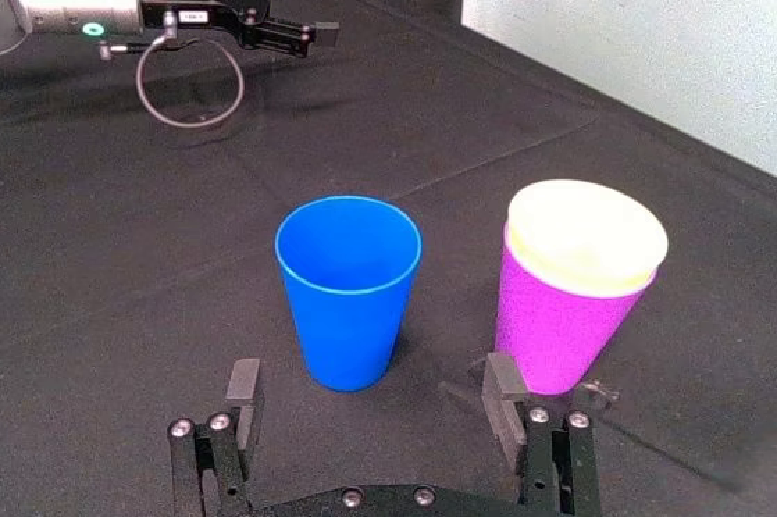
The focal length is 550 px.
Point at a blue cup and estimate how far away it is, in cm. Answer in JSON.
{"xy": [348, 249], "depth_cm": 27.9}
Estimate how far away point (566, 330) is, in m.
0.230
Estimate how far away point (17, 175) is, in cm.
41.9
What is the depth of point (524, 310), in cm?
23.9
